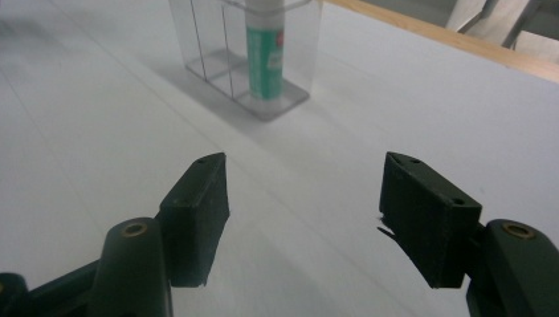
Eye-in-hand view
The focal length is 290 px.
Input: I'm wondering how far the surface at x=130, y=90 is from the surface at x=453, y=108. Give it in centimeters. No need to be exact.
Output: 30 cm
Input: From the camera, how far is the surface at x=415, y=199 in centimeters? No need to be exact.
Output: 8 cm
Input: Compare the depth of the surface at x=111, y=189 and the surface at x=453, y=108; which is closer to the camera?
Output: The surface at x=111, y=189
Input: Work out how far the surface at x=92, y=77 is from the surface at x=224, y=276. Give it in centimeters. No need to be exact.
Output: 24 cm
